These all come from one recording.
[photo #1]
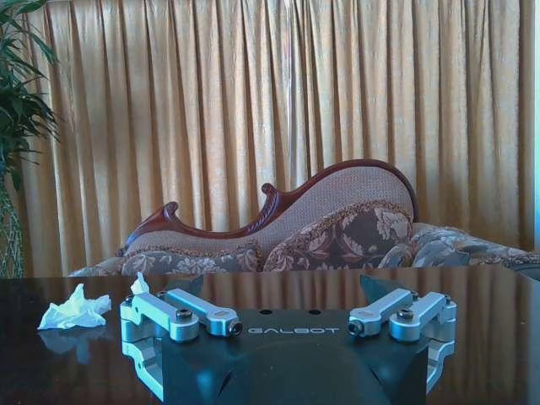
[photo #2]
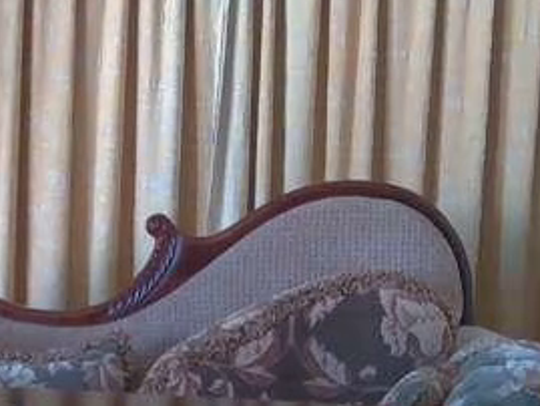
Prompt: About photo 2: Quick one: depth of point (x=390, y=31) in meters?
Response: 2.7

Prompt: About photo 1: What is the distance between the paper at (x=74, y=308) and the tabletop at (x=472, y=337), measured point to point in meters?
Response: 0.5

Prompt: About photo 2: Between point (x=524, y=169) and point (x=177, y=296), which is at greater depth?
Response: point (x=524, y=169)

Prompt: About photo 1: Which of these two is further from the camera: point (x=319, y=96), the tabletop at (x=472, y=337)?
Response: point (x=319, y=96)

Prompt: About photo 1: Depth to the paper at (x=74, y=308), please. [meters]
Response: 0.4

